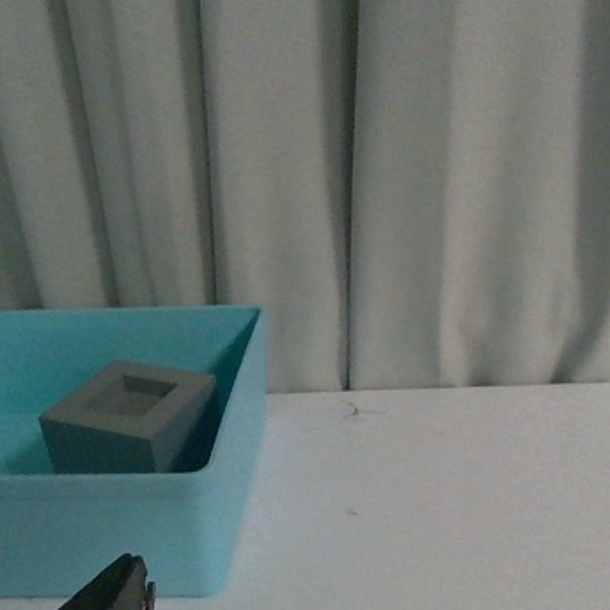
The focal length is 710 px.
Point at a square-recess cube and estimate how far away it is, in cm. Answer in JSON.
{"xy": [135, 419], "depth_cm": 47.7}
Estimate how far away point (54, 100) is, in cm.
52.3
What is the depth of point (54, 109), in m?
0.526
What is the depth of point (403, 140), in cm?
52.7
